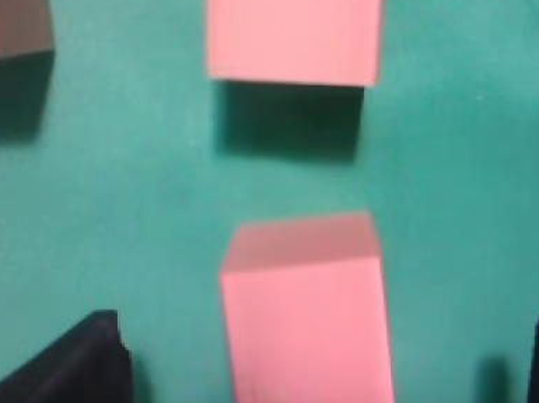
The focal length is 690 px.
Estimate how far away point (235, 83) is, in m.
0.143
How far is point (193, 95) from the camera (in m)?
0.144
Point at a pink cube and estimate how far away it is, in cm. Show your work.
Pixel: (304, 279)
Endpoints: (228, 328), (385, 313)
Size in the image = √((385 − 228)² + (328 − 313)²) = 158 px
Actual size ≈ 2.8 cm
Depth = focal length × actual size ÷ size in the image = 690 × 2.8 ÷ 158 = 12.2 cm
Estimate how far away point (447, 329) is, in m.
0.155
